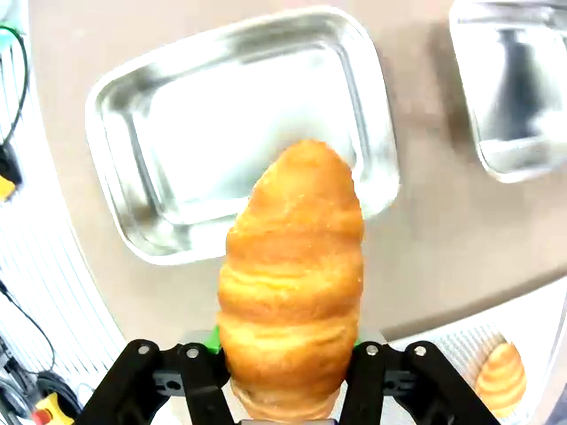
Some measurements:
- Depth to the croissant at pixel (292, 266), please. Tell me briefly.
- Maybe 9.7 centimeters.
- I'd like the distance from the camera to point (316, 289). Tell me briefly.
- Somewhere near 9.5 centimeters.
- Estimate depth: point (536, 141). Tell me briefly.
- 21.8 centimeters or so.
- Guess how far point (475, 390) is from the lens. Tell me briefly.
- Its depth is about 30.8 centimeters.
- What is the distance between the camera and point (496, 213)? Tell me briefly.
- Maybe 24.9 centimeters.
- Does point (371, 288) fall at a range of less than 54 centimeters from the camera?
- yes
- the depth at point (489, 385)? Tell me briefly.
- Roughly 28.3 centimeters from the viewpoint.
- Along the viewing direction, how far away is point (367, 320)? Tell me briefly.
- Close to 28.3 centimeters.
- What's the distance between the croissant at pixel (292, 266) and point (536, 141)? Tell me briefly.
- Looks like 26.8 centimeters.
